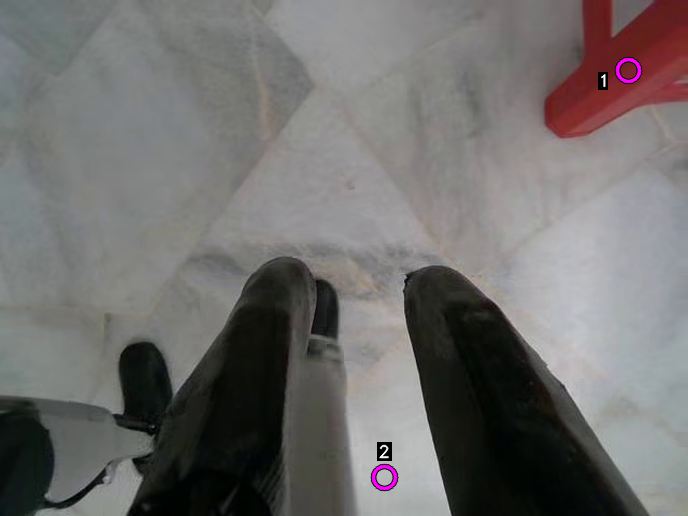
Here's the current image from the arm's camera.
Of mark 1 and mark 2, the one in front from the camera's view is mark 1.
